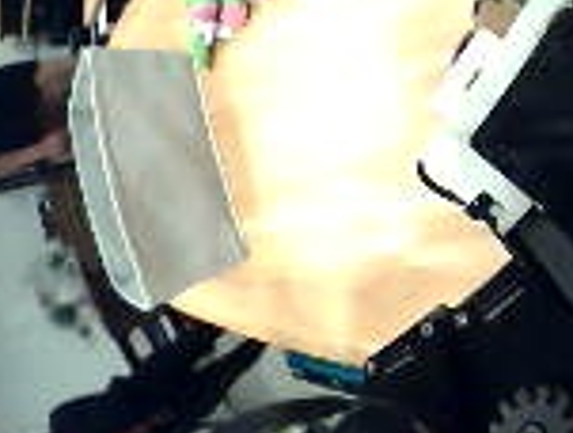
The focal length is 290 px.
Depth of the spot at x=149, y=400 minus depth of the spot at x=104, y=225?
Around 617 mm deeper.
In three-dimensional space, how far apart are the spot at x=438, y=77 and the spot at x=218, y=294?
Around 521 mm, point to point.
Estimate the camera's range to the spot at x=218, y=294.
562 mm from the camera.
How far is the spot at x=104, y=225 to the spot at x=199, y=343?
Best guess: 1151 mm.
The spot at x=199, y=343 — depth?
Around 1444 mm.
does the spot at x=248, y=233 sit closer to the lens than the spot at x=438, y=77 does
No.
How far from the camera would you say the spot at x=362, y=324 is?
334 mm, roughly.
